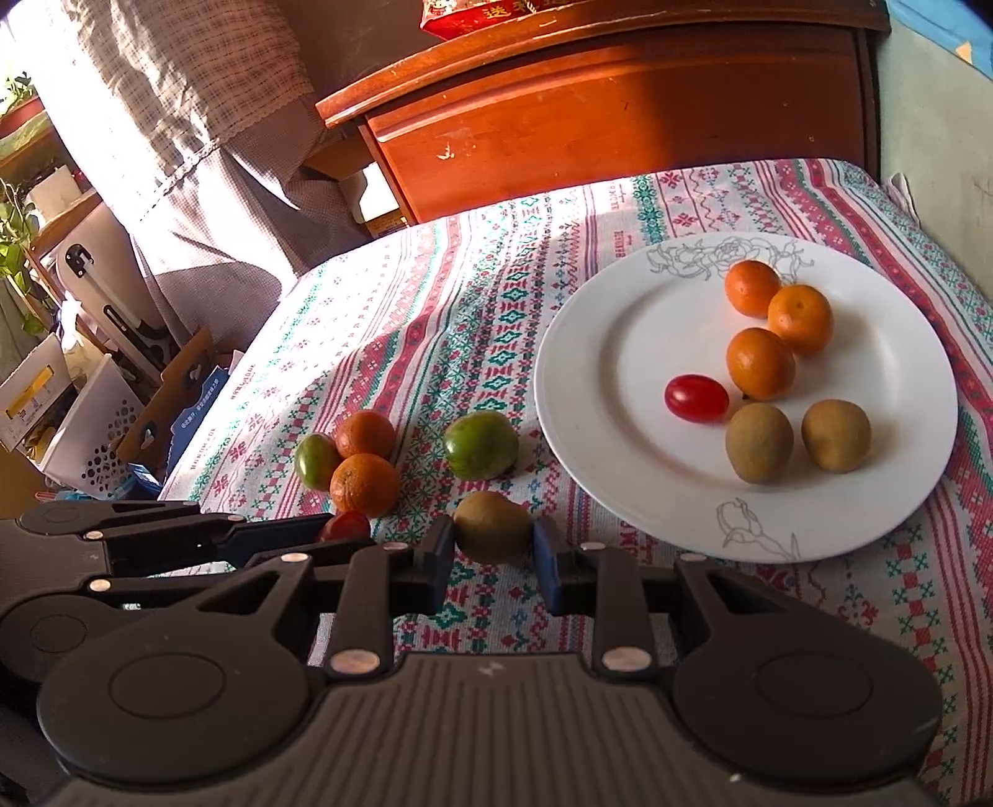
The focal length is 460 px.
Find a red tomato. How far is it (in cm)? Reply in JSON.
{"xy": [696, 399], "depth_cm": 16.8}
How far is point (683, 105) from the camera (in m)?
0.27
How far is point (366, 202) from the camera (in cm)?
54.2
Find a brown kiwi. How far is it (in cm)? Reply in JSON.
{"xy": [493, 525], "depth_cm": 13.9}
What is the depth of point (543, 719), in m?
0.05
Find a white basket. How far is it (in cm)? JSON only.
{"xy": [93, 435], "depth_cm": 52.4}
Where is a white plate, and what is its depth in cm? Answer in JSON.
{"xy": [608, 348], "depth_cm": 22.0}
